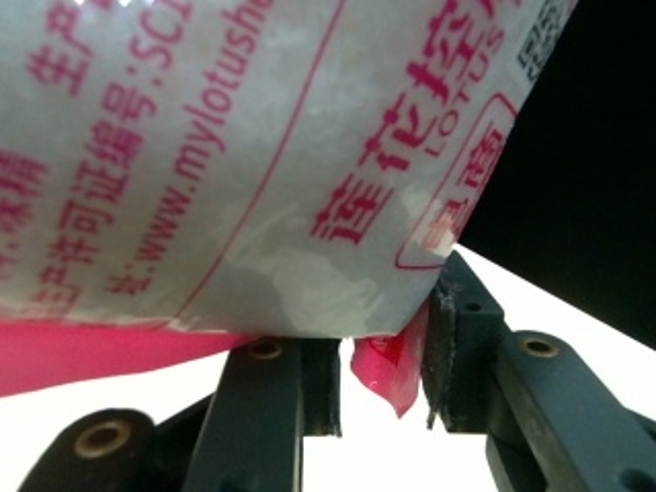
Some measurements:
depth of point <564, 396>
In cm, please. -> 6.0 centimetres or so.
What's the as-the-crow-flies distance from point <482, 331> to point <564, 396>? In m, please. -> Somewhere around 0.018 metres.
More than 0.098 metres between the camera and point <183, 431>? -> no
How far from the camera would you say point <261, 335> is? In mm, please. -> 73 millimetres, roughly.
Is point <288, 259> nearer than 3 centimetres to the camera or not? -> no
